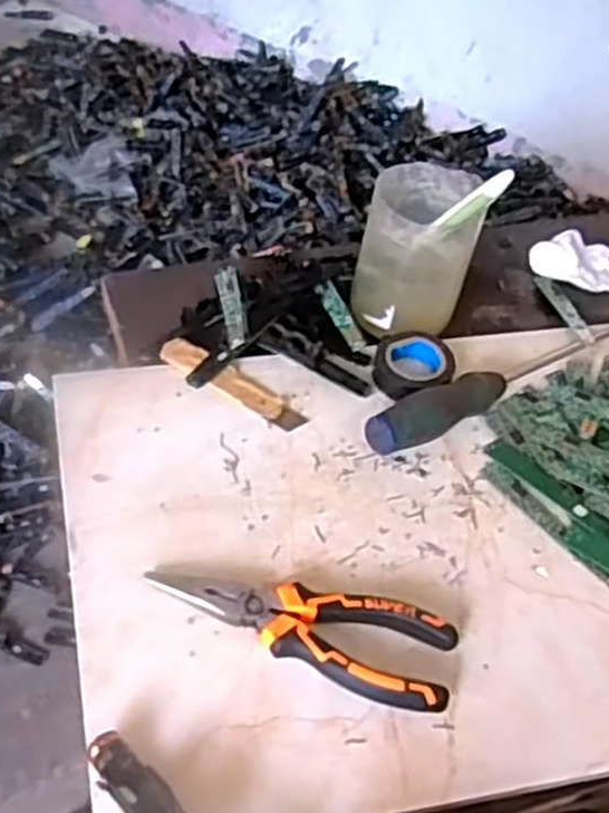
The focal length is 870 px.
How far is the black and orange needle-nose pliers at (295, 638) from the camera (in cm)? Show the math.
Edge pixels: (145, 573), (452, 648)
Actual size parallel to the image plane ≈ 16.3 cm
Size in pixels = √((452 − 145)² + (648 − 573)²) = 316 px
Depth = focal length × actual size ÷ size in pixels = 870 × 16.3 ÷ 316 = 44.9 cm
